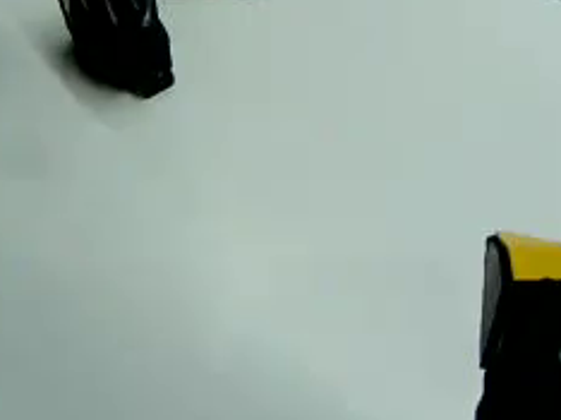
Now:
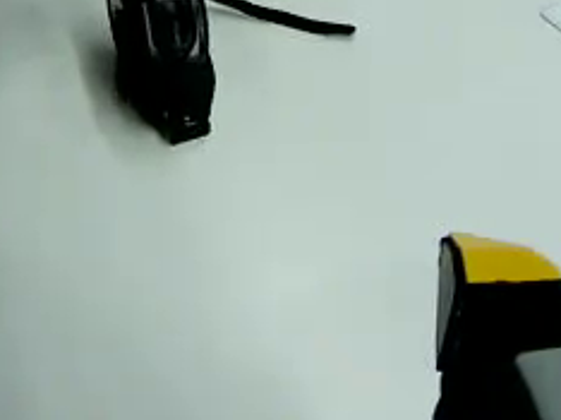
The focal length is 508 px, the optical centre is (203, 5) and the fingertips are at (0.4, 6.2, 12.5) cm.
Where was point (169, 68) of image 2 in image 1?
[130, 32]
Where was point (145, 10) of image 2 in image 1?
out of view
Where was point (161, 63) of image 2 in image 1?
[123, 29]
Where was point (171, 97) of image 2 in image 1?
[138, 57]
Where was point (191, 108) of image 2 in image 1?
[157, 63]
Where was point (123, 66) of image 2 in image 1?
[81, 46]
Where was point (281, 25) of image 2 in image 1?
out of view
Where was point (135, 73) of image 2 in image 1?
[97, 47]
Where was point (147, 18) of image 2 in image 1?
out of view
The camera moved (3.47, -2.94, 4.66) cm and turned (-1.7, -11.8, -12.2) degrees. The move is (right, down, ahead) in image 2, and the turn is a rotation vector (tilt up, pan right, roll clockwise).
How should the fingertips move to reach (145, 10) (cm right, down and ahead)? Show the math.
Same point in image 1: out of view, so can't triangulate
Depth ~ 26.2 cm
Right of the camera = (x - centre x) * depth / focal length = (145 - 203) * 26.2 / 508 = -3.0 cm
Down from the camera = (y - centre y) * depth / focal length = (10 - 5) * 26.2 / 508 = 0.3 cm
From the fingertips = (right, down, depth) - fingertips = (-3.0, 0.3, 26.2) - (0.4, 6.2, 12.5) = (-3.4, -5.9, 13.7) cm
Would the fingertips close on that exact spot? no
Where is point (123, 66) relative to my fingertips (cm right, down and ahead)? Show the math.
Same point in image 1: (81, 46)
Lens distortion: small
Without the rotation = (81, 46) rotated by (1.7, 11.8, 12.2) degrees = (183, 15)
Parallax in x = 183 - 123 = 60 px
Pixels from centre = 183 - 203 = -20 px
Depth = (focal length * move right - pixels from centre * move ahead) / parallax = (508 * 3.47 - (-20) * 4.66) / 60 = (1762.76 - (-93.2)) / 60 = 1855.96 / 60 = 30.9 cm
Right of the camera = (x - centre x) * depth / focal length = (123 - 203) * 30.9 / 508 = -4.9 cm
Down from the camera = (y - centre y) * depth / focal length = (66 - 5) * 30.9 / 508 = 3.7 cm
From the fingertips = (right, down, depth) - fingertips = (-4.9, 3.7, 30.9) - (0.4, 6.2, 12.5) = (-5.3, -2.5, 18.4) cm
Would the fingertips close on that exact spot? no
